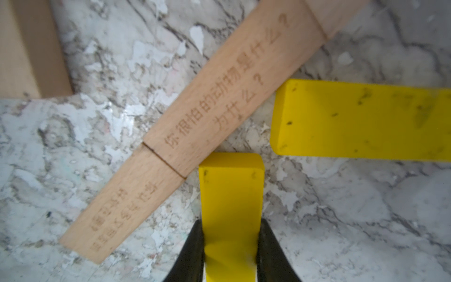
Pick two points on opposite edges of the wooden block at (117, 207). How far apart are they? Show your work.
Physical size ≈ 2.4 cm
Edges: (100, 192), (138, 225)
Apparent size = √((138 - 100)² + (225 - 192)²) = 50 px
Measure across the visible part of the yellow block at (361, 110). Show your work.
Physical size ≈ 3.0 cm
Edges: (360, 157), (363, 84)
Apparent size = √((363 - 360)² + (157 - 84)²) = 73 px
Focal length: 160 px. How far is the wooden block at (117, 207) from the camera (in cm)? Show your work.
Depth = focal length × physical size / apparent size = 160 × 2.4 / 50 = 7.7 cm
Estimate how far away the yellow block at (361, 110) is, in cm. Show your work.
Depth = focal length × physical size / apparent size = 160 × 3.0 / 73 = 6.6 cm
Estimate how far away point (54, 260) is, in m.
0.106
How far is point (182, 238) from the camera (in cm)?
10.2
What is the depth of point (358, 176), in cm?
9.1
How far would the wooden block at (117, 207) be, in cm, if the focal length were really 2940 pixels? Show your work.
Depth = focal length × physical size / apparent size = 2940 × 2.4 / 50 = 141.1 cm
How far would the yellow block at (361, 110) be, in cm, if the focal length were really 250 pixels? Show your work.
Depth = focal length × physical size / apparent size = 250 × 3.0 / 73 = 10.3 cm
